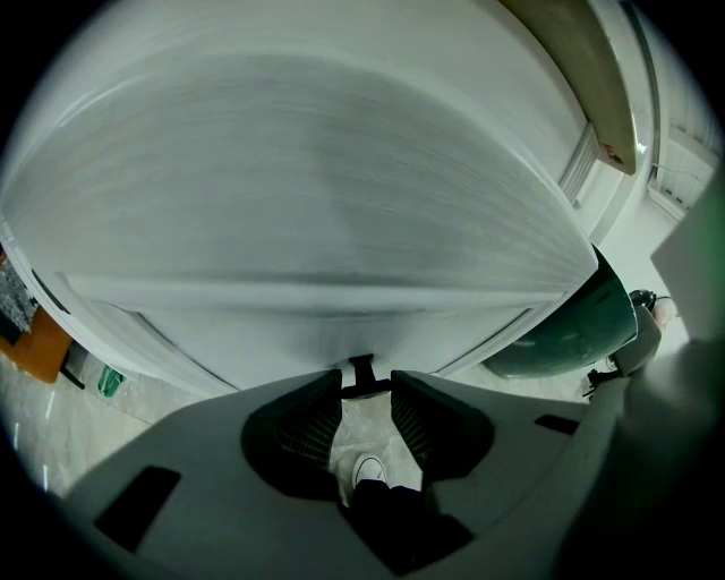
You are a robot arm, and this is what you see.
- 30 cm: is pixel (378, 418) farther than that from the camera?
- Yes
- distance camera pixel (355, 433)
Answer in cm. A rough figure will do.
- 43 cm
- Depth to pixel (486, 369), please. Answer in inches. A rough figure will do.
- 28 in
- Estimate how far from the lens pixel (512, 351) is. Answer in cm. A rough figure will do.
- 57 cm
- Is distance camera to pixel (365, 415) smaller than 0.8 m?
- Yes
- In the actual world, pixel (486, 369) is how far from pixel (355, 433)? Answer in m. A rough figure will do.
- 0.72 m
